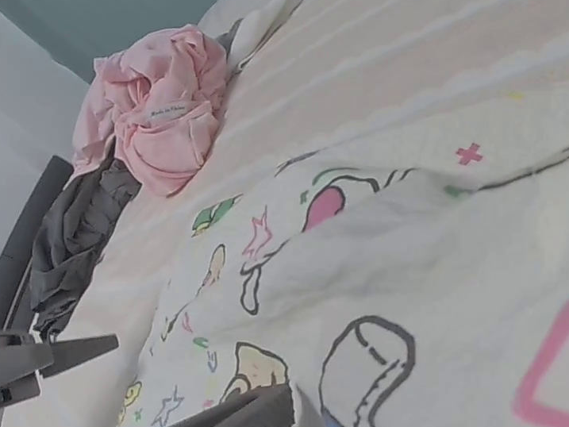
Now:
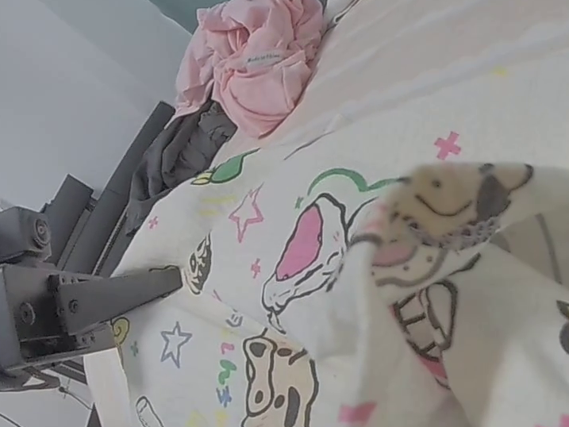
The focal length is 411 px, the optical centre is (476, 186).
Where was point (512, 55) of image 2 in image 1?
[438, 106]
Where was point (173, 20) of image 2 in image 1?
[69, 69]
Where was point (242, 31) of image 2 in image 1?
[143, 82]
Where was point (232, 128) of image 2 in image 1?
[137, 187]
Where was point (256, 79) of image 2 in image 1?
[162, 134]
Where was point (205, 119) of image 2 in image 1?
[107, 177]
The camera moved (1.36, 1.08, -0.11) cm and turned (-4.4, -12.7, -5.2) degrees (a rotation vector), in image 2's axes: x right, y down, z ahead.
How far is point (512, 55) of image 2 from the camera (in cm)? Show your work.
Same point in image 1: (438, 106)
Lens distortion: small
Corrected for the turn = (438, 106) rotated by (4.4, 12.7, 5.2) degrees = (539, 73)
Shift in x = 539 − 512 = 27 px
Pixels from centre = 539 − 476 = 63 px
Depth = (focal length × move right − pixels from centre × move ahead) ÷ shift = (411 × 1.36 − 63 × (-0.11)) ÷ 27 = (558.96 − (-6.93)) ÷ 27 = 565.89 ÷ 27 = 21.0 cm
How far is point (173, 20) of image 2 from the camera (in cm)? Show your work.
Same point in image 1: (69, 69)
Lens distortion: too large to triangulate
Estimated depth ≈ 208.3 cm
